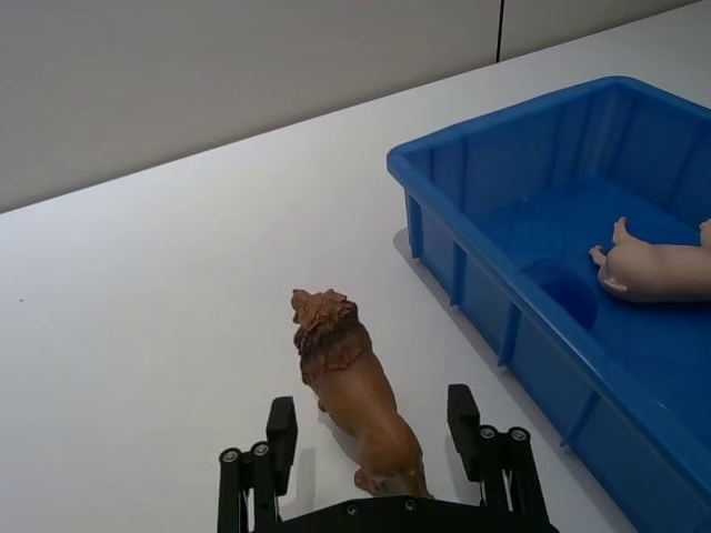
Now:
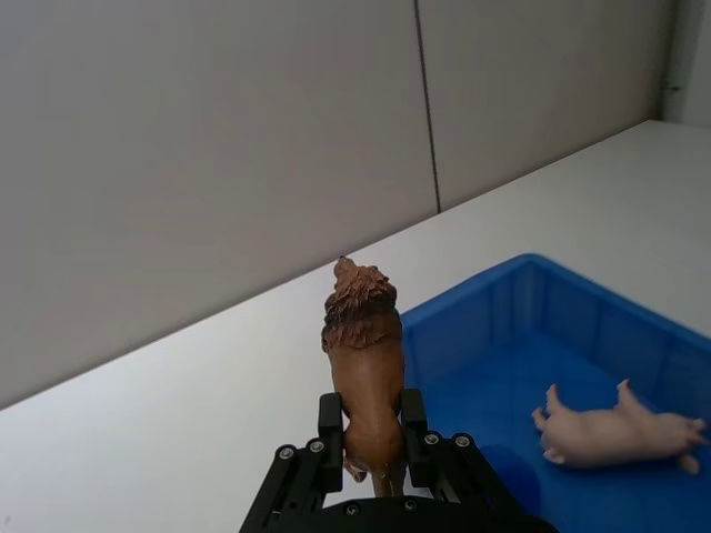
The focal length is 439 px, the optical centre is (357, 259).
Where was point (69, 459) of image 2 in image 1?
[83, 255]
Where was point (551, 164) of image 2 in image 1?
[637, 23]
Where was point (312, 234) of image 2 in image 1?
[353, 65]
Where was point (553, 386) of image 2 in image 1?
[623, 219]
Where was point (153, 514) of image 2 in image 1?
[166, 309]
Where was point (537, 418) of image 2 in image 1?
[594, 254]
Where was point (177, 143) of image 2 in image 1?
out of view
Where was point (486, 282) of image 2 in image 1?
[560, 100]
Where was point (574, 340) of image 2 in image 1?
[650, 183]
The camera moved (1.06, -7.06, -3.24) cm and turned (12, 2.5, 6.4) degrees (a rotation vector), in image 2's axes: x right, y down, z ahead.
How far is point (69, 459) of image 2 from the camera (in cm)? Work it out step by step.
In image 1: (83, 255)
Lens distortion: small
Without the rotation = (83, 255) rotated by (-12, -2.5, -6.4) degrees = (54, 383)
Disparity in y = 383 − 459 = -76 px
Pixels from centre = 383 − 259 = 124 px
Depth = (focal length × move down − pixels from centre × move ahead) ÷ disparity = (439 × (-7.06) − 124 × (-3.24)) ÷ (-76) = (-3099.34 − (-401.76)) ÷ (-76) = -2697.58 ÷ (-76) = 35.5 cm
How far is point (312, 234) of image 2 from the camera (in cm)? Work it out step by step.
In image 1: (353, 65)
Lens distortion: small
Without the rotation = (353, 65) rotated by (-12, -2.5, -6.4) degrees = (319, 169)
Disparity in y = 169 − 234 = -65 px
Pixels from centre = 169 − 259 = -90 px
Depth = (focal length × move down − pixels from centre × move ahead) ÷ disparity = (439 × (-7.06) − (-90) × (-3.24)) ÷ (-65) = (-3099.34 − 291.6) ÷ (-65) = -3390.94 ÷ (-65) = 52.2 cm
